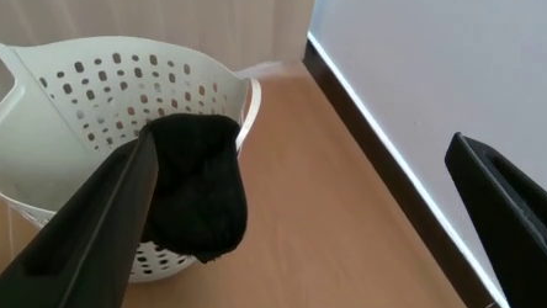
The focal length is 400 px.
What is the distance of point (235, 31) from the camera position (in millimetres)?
1080

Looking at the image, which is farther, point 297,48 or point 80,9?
point 297,48

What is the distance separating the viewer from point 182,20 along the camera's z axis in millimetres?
992

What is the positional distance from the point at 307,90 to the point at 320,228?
18.48 inches

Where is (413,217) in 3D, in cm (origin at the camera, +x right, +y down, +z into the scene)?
(32.2, 14.6, 90.9)

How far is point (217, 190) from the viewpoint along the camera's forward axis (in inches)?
20.22

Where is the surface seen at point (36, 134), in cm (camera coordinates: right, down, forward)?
(-44.8, -3.6, 75.1)

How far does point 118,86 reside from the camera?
826 millimetres

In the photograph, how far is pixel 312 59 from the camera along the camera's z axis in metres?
1.215

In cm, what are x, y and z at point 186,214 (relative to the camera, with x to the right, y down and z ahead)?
(-11.2, 7.9, 51.7)

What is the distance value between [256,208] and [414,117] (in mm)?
401

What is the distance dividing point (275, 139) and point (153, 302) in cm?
50.2

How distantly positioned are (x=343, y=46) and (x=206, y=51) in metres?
0.366

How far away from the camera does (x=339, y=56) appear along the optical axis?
1072mm

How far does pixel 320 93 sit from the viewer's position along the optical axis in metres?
1.198

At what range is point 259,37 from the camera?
44.26 inches

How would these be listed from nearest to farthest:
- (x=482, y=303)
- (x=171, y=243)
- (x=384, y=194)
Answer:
(x=171, y=243) < (x=482, y=303) < (x=384, y=194)

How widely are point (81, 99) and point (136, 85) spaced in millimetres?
109

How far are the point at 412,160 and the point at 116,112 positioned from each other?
659mm

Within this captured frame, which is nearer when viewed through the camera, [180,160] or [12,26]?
[180,160]

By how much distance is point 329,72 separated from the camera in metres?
1.136

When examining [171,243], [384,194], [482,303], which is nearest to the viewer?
[171,243]

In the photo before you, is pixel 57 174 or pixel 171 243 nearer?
pixel 171 243
